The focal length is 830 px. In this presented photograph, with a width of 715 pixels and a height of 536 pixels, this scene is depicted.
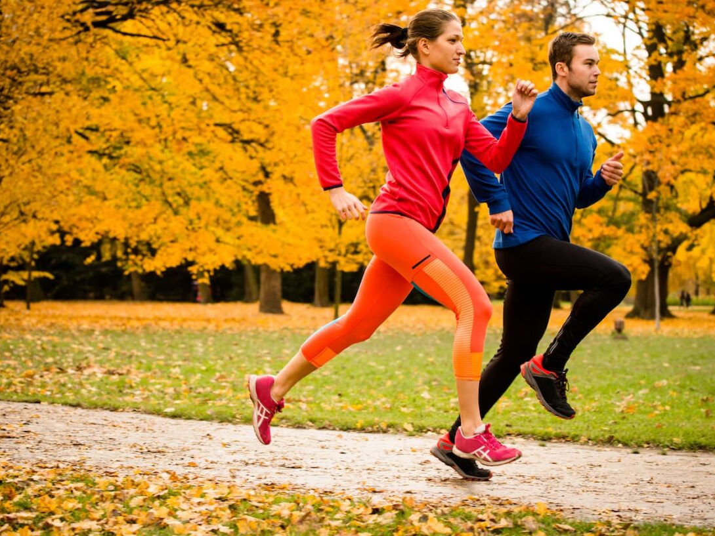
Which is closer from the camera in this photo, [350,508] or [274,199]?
[350,508]

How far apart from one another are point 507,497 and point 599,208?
28053 mm

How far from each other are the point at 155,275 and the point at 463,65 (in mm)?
23923

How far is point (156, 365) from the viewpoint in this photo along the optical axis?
11416 mm

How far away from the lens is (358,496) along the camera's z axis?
421 cm

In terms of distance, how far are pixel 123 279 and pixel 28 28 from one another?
2798 cm

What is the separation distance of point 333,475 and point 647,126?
15.1m

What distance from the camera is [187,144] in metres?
18.9

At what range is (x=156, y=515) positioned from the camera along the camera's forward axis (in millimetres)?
3760

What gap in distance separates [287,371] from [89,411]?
10.2 ft

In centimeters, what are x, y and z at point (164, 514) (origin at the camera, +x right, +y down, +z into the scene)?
(-87, 111, 378)

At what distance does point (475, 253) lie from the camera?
42.4m

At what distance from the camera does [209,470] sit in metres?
4.83

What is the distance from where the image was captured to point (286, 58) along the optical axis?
56.5ft

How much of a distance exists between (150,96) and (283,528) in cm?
1802

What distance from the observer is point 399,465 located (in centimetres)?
511

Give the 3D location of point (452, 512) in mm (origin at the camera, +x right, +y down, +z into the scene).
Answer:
(442, 1141, 3887)

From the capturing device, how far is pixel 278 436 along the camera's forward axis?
244 inches

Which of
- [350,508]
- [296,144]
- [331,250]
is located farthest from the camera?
[331,250]

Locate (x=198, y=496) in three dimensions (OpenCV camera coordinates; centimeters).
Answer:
(-79, 113, 415)

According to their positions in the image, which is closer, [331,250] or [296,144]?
[296,144]

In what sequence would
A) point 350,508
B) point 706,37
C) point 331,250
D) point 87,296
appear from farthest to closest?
point 87,296, point 331,250, point 706,37, point 350,508

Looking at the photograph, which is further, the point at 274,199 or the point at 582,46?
the point at 274,199
